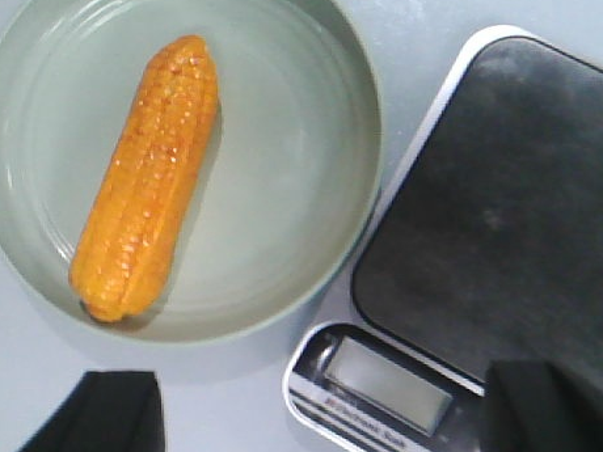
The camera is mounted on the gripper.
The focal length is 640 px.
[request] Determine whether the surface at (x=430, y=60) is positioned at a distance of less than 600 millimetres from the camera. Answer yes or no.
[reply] Yes.
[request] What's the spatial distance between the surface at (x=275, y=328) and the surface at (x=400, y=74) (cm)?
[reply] 14.0 centimetres.
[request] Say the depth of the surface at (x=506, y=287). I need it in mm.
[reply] 271 millimetres.
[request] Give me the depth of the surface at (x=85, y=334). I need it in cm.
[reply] 33.1 centimetres.
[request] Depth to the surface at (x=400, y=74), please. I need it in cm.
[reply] 31.9 centimetres.
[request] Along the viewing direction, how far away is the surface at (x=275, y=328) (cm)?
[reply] 32.0 centimetres.
